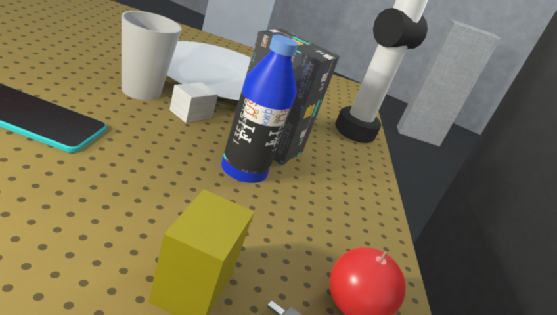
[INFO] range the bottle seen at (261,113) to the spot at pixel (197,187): 115 mm
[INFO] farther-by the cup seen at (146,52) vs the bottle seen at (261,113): 103 mm
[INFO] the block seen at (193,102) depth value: 627 mm
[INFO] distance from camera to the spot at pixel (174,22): 657 mm
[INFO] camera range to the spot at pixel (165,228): 447 mm
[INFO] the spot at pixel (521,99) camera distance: 970 mm
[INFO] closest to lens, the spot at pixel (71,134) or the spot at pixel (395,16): the spot at pixel (71,134)
